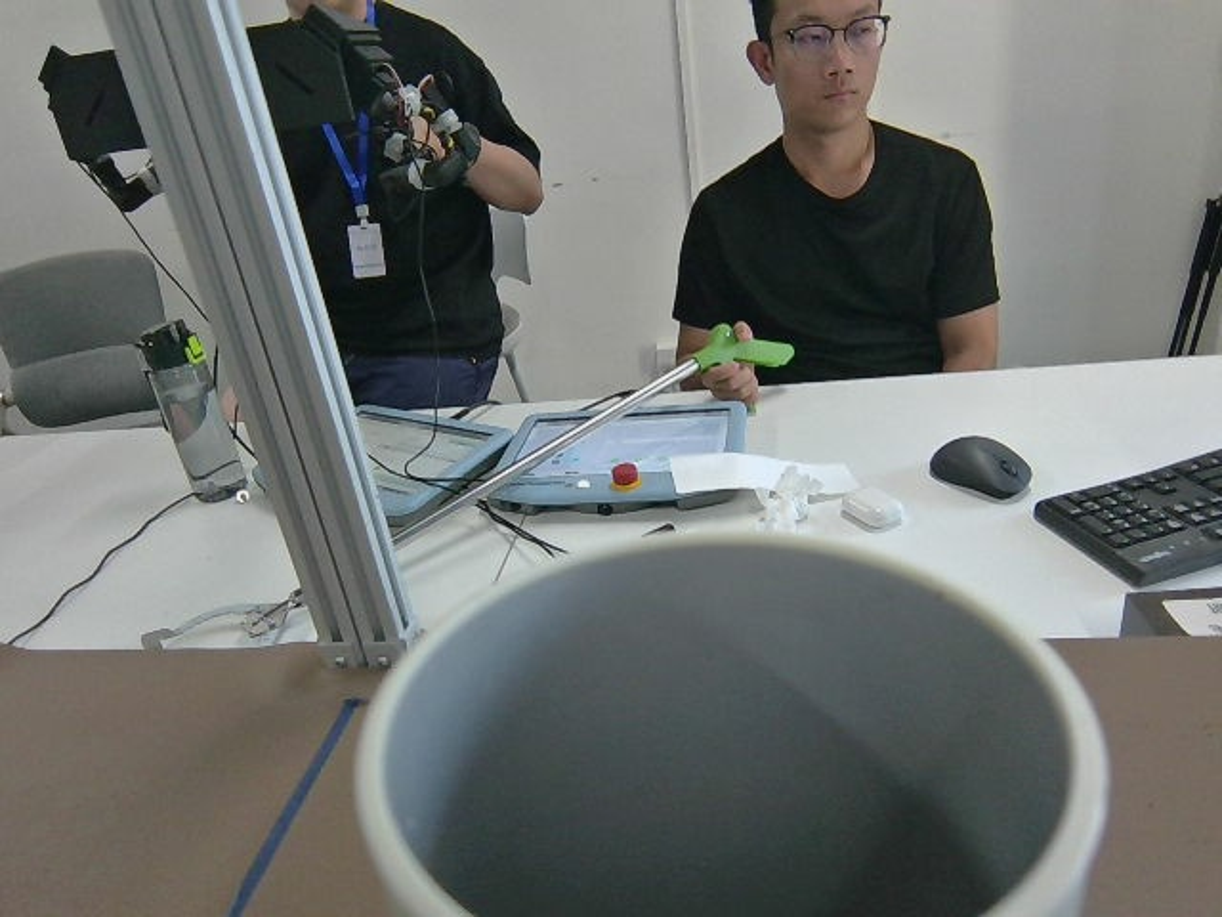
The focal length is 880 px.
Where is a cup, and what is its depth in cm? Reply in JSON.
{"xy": [694, 725], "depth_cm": 15.4}
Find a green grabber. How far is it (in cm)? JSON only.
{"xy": [722, 348], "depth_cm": 115.0}
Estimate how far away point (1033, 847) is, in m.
0.113
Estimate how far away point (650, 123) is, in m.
2.254
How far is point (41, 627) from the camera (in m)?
0.941
